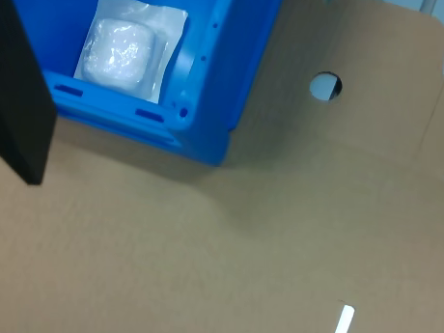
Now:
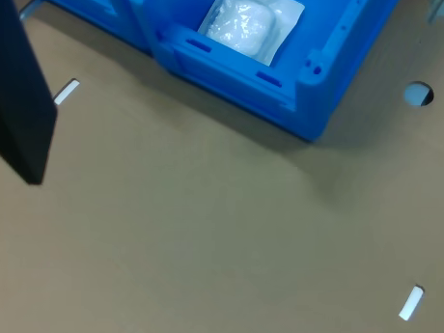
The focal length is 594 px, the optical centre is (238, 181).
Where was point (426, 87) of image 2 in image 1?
[333, 76]
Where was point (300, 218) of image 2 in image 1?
[216, 252]
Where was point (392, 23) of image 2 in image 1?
[288, 9]
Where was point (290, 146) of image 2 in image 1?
[196, 172]
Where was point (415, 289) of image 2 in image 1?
[345, 308]
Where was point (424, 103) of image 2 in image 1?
[332, 96]
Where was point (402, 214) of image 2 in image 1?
[322, 227]
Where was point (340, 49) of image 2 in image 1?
[202, 85]
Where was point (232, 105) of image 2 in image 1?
[129, 138]
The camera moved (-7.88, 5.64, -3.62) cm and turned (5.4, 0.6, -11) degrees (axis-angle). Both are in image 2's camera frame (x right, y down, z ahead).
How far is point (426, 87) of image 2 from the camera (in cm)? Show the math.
In image 1: (333, 76)
Lens distortion: small
With the camera's turn undone = (333, 76) rotated by (-5.4, -0.6, 11) degrees = (338, 152)
Parallax in x = 338 - 426 = -88 px
Pixels from centre = 338 - 238 = 100 px
Depth = (focal length * move right - pixels from centre * move ahead) / parallax = (594 * (-7.88) - 100 * (-3.62)) / (-88) = (-4680.72 - (-362)) / (-88) = -4318.72 / (-88) = 49.1 cm
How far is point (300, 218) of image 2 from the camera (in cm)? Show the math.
In image 1: (216, 252)
Lens distortion: small
With the camera's turn undone = (216, 252) rotated by (-5.4, -0.6, 11) degrees = (191, 303)
Parallax in x = 191 - 300 = -109 px
Pixels from centre = 191 - 238 = -47 px
Depth = (focal length * move right - pixels from centre * move ahead) / parallax = (594 * (-7.88) - (-47) * (-3.62)) / (-109) = (-4680.72 - 170.14) / (-109) = -4850.86 / (-109) = 44.5 cm
